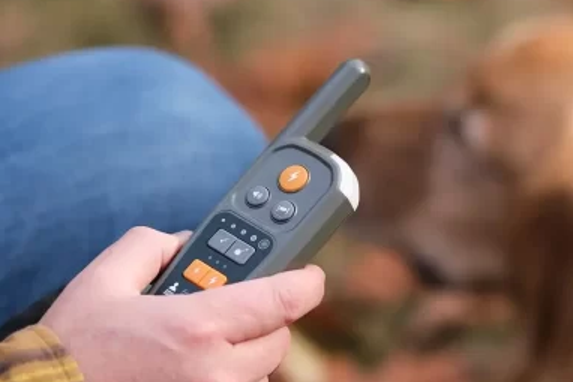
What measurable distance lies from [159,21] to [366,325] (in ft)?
3.00

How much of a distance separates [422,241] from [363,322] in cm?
37

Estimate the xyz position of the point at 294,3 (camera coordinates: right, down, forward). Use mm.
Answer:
(21, -450, 2726)

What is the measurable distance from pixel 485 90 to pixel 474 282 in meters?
0.31

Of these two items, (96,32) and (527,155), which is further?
(96,32)

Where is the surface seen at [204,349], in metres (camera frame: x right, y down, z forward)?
(-0.06, 0.12, 0.85)

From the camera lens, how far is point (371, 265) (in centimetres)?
222

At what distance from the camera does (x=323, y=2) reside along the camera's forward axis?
2.73m

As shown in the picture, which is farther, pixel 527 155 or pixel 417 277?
pixel 417 277

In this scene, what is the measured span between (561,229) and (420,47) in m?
1.13

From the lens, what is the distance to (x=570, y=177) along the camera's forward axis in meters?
1.56

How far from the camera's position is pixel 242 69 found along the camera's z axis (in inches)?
99.1

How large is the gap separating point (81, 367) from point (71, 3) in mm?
1937

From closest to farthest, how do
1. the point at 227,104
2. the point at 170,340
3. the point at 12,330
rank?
1. the point at 170,340
2. the point at 12,330
3. the point at 227,104

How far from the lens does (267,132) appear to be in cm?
231

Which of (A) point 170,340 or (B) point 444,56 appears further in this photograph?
(B) point 444,56

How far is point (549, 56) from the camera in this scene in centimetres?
166

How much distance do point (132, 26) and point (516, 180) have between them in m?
1.24

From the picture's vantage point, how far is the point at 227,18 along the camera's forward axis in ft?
8.74

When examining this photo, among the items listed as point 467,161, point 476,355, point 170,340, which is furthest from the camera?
point 476,355

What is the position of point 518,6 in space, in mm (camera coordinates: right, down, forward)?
(562, -449, 2707)

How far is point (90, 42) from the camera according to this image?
2584mm

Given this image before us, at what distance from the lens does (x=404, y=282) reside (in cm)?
218
